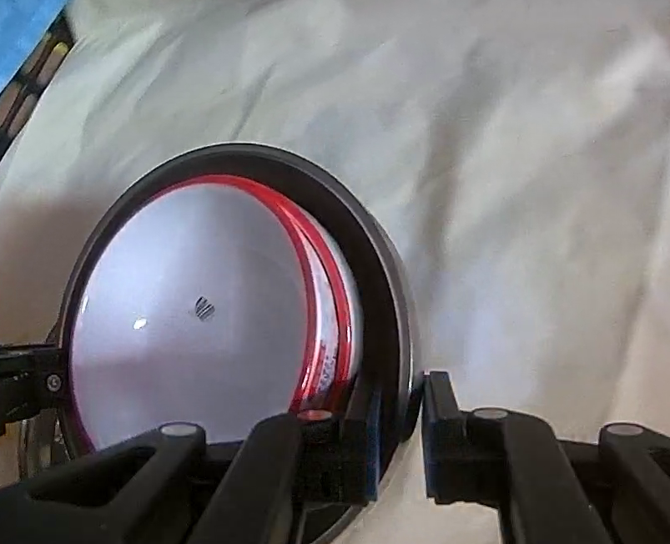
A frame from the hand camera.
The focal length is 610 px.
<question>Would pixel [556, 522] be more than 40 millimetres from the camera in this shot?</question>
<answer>yes</answer>
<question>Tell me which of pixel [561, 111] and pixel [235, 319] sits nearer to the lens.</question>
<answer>pixel [235, 319]</answer>
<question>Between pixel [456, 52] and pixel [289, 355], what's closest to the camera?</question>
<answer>pixel [289, 355]</answer>
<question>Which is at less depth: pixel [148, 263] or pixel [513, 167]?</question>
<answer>pixel [148, 263]</answer>
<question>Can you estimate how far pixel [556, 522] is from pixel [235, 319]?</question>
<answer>102 millimetres</answer>
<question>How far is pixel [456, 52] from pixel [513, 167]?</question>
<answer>68 millimetres</answer>
